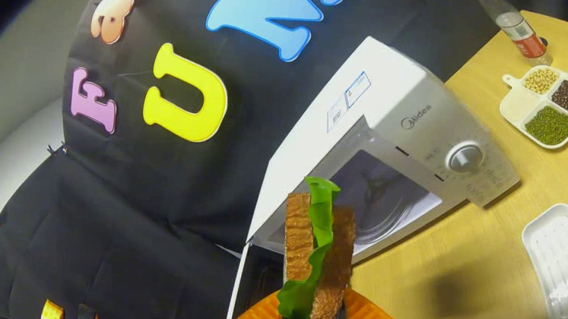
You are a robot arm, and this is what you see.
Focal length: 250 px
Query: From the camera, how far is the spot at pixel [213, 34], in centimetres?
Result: 54.0 centimetres.
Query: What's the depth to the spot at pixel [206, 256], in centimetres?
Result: 87.1 centimetres.
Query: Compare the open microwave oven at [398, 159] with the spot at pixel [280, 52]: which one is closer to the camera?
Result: The open microwave oven at [398, 159].
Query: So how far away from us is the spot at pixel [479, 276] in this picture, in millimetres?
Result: 216 millimetres.
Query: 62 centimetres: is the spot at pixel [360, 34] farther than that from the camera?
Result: Nope.
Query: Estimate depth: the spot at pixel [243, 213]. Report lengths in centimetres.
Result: 85.4 centimetres.
